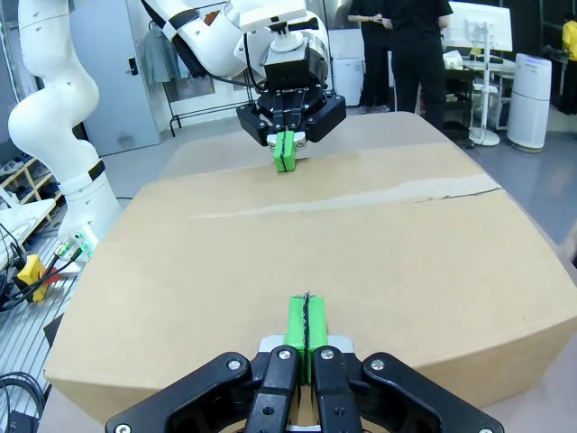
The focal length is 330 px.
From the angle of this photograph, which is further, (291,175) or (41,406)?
(41,406)

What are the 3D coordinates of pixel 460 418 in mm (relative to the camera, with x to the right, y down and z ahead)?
(44, 50, 66)

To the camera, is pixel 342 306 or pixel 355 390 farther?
pixel 342 306

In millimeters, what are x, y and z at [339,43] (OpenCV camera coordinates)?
(595, -2163, 3456)

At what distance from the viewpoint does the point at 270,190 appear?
286mm

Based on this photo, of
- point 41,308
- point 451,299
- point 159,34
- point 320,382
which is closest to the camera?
point 320,382

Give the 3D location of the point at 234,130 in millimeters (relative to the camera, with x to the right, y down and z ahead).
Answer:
(-626, -1085, 3603)

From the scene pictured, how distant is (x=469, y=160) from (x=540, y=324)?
0.645 ft

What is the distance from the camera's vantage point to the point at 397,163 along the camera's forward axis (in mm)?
297

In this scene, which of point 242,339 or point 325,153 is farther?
point 325,153

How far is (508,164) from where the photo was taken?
2266mm

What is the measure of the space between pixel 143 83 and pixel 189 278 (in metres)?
3.89

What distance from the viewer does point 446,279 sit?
0.552 ft

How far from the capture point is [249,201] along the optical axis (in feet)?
0.91

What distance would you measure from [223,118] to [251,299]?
13.956 feet

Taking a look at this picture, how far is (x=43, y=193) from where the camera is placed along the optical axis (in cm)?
288.7

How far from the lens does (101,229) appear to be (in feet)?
2.10

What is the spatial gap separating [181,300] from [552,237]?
6.973ft

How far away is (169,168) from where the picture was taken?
649 mm

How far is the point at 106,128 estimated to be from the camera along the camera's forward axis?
140.29 inches

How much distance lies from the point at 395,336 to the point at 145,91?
3.98m

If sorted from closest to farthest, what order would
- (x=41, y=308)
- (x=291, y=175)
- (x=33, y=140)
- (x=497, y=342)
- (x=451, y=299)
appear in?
(x=497, y=342), (x=451, y=299), (x=291, y=175), (x=33, y=140), (x=41, y=308)

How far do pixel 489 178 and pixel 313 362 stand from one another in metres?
0.25
